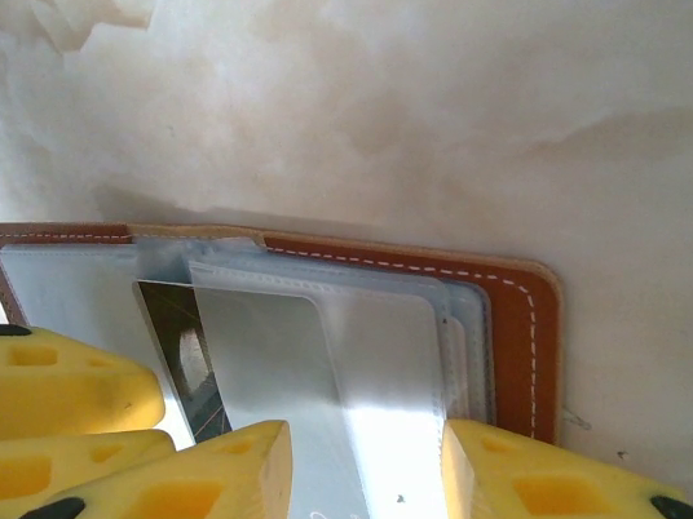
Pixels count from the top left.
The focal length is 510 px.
Input: Estimate depth: point column 654, row 245.
(A) 3.1 cm
(B) 6.7 cm
Output: B
Input: Estimate depth: point column 283, row 382.
(A) 6.2 cm
(B) 3.6 cm
(C) 10.9 cm
Output: C
Input: Estimate depth: point column 241, row 254.
(A) 2.3 cm
(B) 22.8 cm
(C) 10.6 cm
(D) 4.9 cm
Output: C
Input: Estimate depth: point column 348, row 385.
(A) 40.0 cm
(B) 10.0 cm
(C) 20.0 cm
(D) 5.0 cm
Output: B
Input: Estimate depth: point column 370, row 518.
(A) 102.2 cm
(B) 24.0 cm
(C) 11.7 cm
(D) 49.6 cm
Output: C
Input: Estimate depth: point column 167, row 96.
(A) 7.0 cm
(B) 10.8 cm
Output: B
Input: How long would a straight line from point column 167, row 96 to point column 654, row 245 be?
(A) 5.6 cm
(B) 3.3 cm
(C) 2.0 cm
(D) 9.5 cm
Output: D
Input: Give me the depth of point column 691, row 128.
(A) 5.9 cm
(B) 10.4 cm
Output: A
